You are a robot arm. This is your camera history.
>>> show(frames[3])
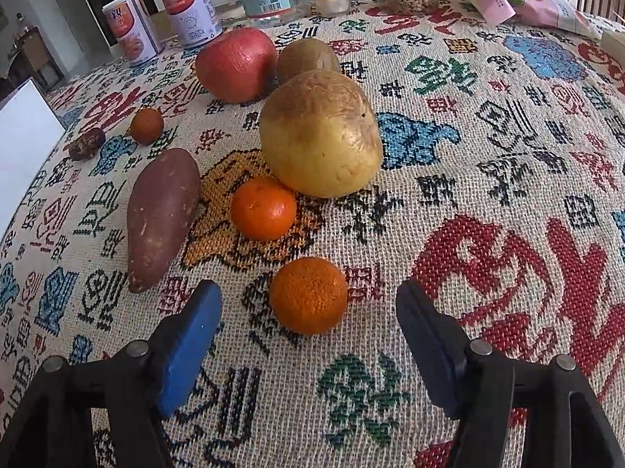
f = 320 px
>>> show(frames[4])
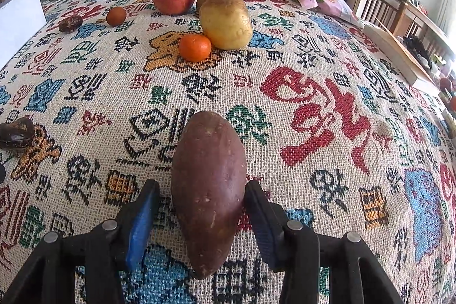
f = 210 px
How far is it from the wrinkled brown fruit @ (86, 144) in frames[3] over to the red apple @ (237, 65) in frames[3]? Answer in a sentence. It's about 17.3 cm.
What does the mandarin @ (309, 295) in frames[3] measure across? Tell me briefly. About 3.1 cm.
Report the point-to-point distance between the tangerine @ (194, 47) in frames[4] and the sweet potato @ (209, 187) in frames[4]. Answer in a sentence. The distance is about 14.6 cm.
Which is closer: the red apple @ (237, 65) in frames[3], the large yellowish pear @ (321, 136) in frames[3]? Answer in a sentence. It looks like the large yellowish pear is nearer.
